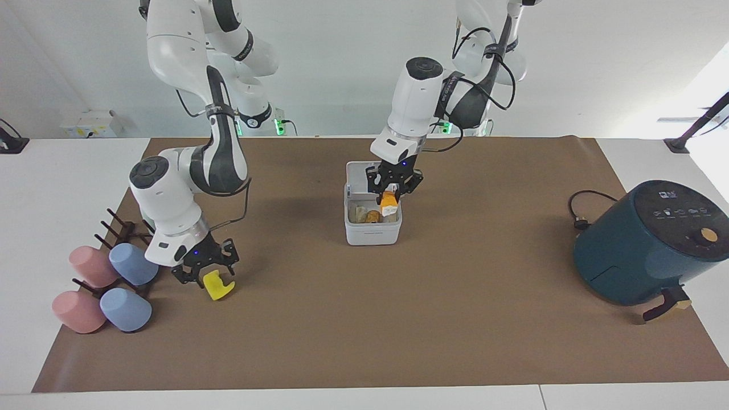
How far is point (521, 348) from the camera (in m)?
0.836
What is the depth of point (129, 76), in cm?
168.8
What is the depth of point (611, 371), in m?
0.813
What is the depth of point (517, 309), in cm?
89.1
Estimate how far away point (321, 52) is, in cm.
165.3
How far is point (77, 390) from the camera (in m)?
0.764
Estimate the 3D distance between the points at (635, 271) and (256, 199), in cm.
100.8
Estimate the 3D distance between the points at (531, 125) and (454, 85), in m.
1.621
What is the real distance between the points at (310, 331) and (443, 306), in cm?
34.2
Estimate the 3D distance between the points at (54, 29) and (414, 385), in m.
1.975
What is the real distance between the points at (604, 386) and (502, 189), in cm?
57.2
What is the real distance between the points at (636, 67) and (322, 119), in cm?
165.2
